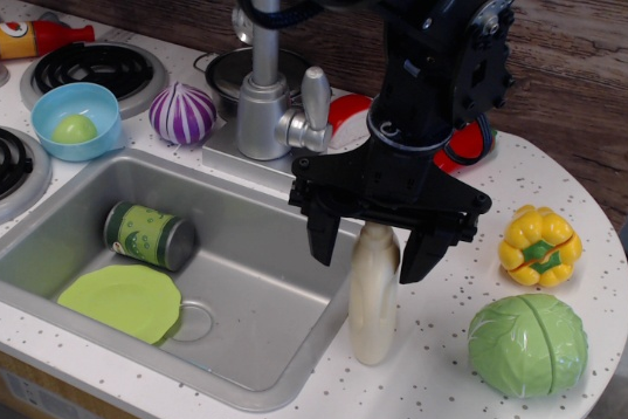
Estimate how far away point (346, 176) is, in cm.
36.2
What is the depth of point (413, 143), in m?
0.31
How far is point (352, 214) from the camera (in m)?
0.38
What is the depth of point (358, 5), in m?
0.21
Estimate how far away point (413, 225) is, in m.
0.38
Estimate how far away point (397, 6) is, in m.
0.23
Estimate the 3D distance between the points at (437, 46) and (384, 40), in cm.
5.0
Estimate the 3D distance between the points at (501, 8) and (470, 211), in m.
0.12
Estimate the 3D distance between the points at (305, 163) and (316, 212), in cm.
2.6
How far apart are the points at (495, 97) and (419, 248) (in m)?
0.09
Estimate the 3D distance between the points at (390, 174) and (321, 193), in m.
0.04
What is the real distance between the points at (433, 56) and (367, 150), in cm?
8.2
